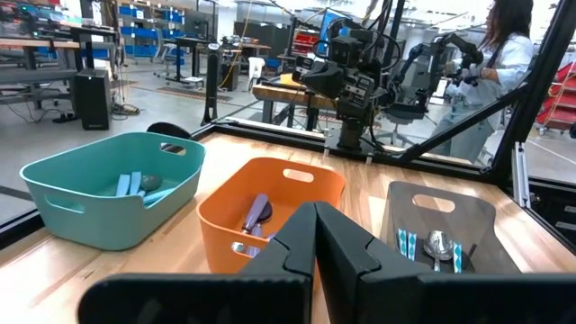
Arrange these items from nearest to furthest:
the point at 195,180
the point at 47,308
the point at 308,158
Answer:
the point at 47,308 < the point at 195,180 < the point at 308,158

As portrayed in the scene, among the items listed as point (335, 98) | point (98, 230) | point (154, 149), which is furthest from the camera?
point (335, 98)

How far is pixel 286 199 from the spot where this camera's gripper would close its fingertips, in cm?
35.4

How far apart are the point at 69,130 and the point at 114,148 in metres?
3.200

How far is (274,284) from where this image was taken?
0.035m

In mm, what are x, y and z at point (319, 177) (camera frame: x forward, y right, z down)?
(442, 44, 19)

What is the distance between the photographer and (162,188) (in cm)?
47.4

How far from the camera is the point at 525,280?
0.035 metres

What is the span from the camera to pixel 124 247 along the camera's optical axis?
33.2 centimetres

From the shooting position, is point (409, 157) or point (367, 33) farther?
point (409, 157)

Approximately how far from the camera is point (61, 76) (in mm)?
2935

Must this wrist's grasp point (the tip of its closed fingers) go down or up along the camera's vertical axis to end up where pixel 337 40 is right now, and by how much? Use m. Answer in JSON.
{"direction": "up", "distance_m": 0.263}

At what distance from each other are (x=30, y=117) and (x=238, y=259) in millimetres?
3987

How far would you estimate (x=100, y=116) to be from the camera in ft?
9.938

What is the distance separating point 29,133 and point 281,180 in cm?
336.5

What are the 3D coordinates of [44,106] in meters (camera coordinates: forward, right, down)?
(3.360, -2.860, -0.680)

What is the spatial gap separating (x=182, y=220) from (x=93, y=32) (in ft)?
13.234

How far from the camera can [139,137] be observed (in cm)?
48.0

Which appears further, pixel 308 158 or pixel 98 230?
pixel 308 158

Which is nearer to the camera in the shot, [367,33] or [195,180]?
[195,180]

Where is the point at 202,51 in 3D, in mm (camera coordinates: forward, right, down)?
(5365, -1625, -2092)

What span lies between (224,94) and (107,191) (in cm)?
500.3

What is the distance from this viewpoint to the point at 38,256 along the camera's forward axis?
0.311 metres

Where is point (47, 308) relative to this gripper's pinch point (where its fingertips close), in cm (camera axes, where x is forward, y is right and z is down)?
(14.8, -22.7, 10.9)

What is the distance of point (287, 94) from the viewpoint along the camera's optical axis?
1.752 meters

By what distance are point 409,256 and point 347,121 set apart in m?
0.396

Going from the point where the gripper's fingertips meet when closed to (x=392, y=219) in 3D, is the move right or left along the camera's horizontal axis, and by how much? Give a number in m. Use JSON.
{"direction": "right", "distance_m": 0.133}
